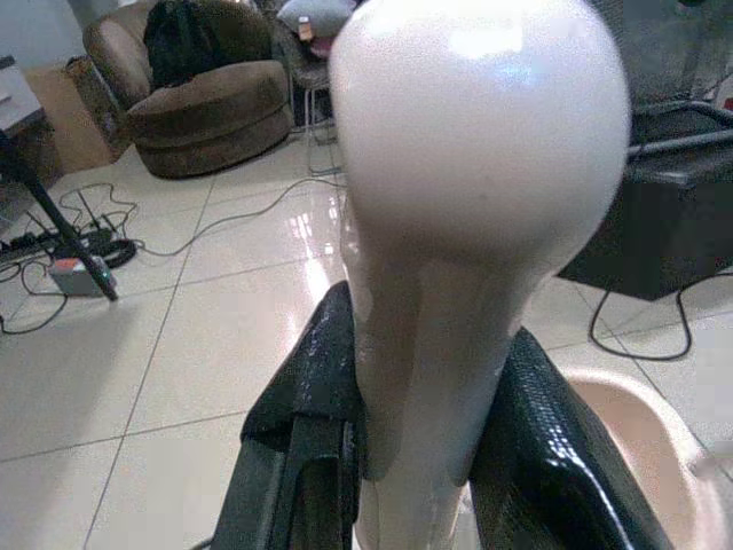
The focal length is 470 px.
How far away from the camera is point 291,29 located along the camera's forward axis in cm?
148.5

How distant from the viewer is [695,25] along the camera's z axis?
2.725ft

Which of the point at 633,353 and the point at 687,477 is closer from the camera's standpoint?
the point at 687,477

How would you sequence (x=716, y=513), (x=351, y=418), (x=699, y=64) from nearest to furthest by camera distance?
(x=351, y=418), (x=716, y=513), (x=699, y=64)

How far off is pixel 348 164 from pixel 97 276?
4.746 feet

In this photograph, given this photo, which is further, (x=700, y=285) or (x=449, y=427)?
(x=700, y=285)

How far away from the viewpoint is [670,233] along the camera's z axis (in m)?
0.904

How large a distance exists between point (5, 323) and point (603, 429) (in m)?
1.677

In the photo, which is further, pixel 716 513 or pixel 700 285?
pixel 700 285

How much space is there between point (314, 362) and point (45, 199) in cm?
134.6

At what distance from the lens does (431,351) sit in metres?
0.056

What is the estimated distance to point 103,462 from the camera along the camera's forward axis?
913 millimetres

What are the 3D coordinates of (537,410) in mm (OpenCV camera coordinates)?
(22, 18, 62)

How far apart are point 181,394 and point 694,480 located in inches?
36.69

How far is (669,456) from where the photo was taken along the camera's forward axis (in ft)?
1.412

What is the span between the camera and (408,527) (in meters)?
0.087

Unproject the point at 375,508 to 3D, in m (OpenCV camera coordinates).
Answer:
(0.001, 0.043, 0.086)

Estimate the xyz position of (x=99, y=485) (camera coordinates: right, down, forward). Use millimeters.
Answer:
(-515, 399, 875)

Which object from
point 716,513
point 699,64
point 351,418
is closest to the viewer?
point 351,418

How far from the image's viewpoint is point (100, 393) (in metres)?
1.056

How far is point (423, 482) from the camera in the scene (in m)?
0.075

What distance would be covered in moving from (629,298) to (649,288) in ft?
0.151

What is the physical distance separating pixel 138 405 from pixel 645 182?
1.138 m
